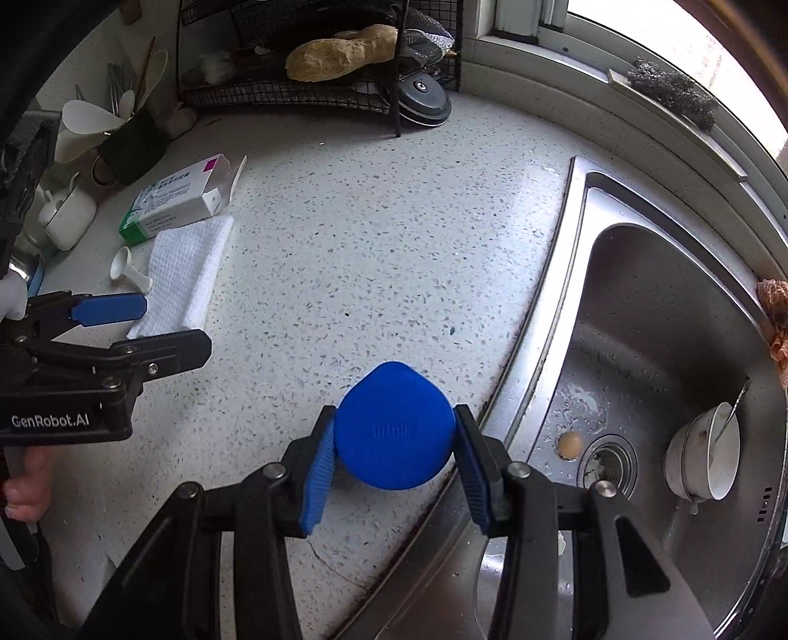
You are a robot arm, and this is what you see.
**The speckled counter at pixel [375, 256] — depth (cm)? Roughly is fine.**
about 17 cm

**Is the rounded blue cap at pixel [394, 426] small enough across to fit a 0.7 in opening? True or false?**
false

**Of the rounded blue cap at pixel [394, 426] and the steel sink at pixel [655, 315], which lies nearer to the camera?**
the rounded blue cap

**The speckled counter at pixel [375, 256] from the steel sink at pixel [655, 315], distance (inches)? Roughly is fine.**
about 13 in

